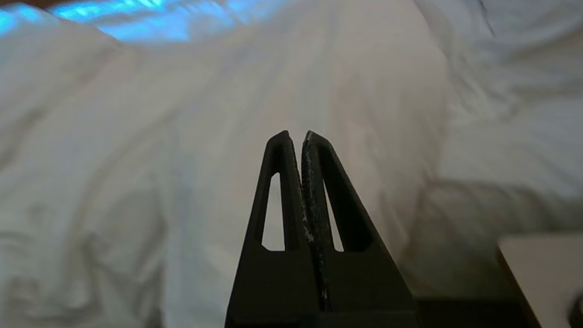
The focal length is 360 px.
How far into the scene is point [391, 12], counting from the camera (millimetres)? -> Around 604 mm.
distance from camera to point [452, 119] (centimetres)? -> 50.3 cm from the camera.
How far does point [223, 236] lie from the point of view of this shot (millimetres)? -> It's 351 mm away.
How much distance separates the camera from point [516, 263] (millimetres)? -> About 413 mm from the camera.
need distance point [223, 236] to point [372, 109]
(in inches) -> Roughly 9.2 in.
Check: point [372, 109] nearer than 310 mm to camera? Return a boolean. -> False
